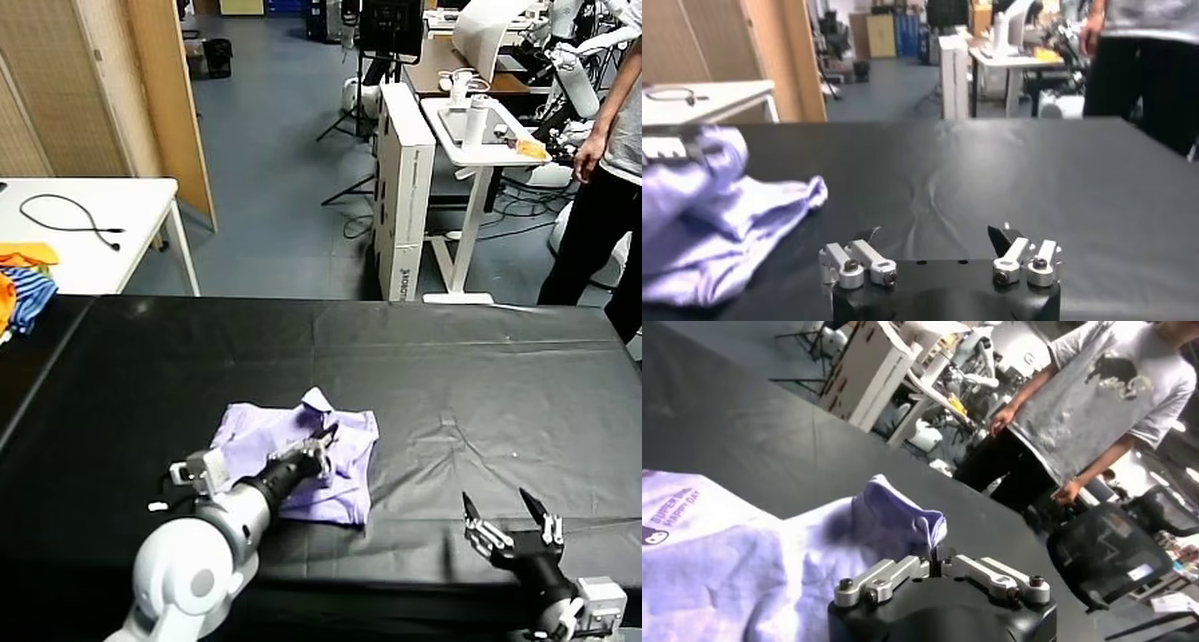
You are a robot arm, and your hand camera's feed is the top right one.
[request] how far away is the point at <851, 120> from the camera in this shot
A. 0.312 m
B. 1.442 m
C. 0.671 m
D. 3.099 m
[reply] D
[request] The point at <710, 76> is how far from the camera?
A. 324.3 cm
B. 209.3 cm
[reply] B
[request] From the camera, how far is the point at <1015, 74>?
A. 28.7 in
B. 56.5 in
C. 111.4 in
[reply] B
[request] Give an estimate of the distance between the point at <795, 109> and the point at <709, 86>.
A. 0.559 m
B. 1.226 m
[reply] B
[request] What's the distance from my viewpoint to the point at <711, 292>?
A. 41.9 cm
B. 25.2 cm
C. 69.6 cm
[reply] B
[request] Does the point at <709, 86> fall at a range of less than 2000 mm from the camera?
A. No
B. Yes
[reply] B
